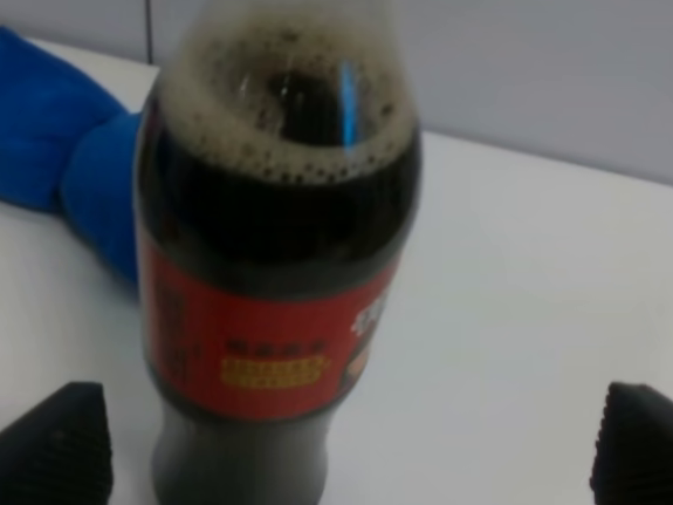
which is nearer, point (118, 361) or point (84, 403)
Point (84, 403) is closest.
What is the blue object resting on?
The blue object is resting on the white surface.
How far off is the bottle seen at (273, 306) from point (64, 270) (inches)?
Close to 9.5 inches.
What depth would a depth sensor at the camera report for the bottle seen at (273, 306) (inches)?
It's 5.5 inches away.
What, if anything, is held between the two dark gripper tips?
Nothing
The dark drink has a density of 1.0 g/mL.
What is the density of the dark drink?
The dark drink has a density of 1.0 g/mL.
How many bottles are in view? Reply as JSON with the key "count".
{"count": 1}
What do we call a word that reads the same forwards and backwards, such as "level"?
A word that reads the same in both directions is called a palindrome.
